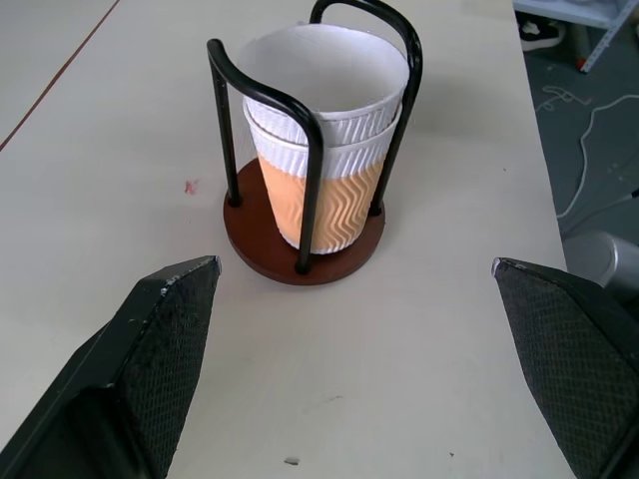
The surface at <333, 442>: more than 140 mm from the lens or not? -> yes
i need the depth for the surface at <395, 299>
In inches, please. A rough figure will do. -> ~9 in
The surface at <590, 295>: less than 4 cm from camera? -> no
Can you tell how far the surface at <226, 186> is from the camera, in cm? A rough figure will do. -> ~26 cm
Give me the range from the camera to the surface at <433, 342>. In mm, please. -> ~217 mm
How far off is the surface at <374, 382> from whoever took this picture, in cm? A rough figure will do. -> ~20 cm
